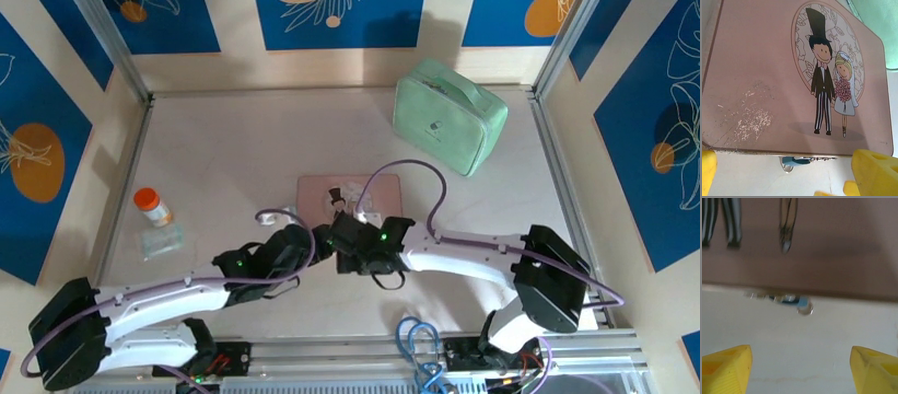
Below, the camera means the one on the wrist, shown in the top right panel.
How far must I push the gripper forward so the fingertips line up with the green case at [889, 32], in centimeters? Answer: 32.3 cm
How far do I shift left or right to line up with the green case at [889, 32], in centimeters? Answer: Right by 24.8 cm
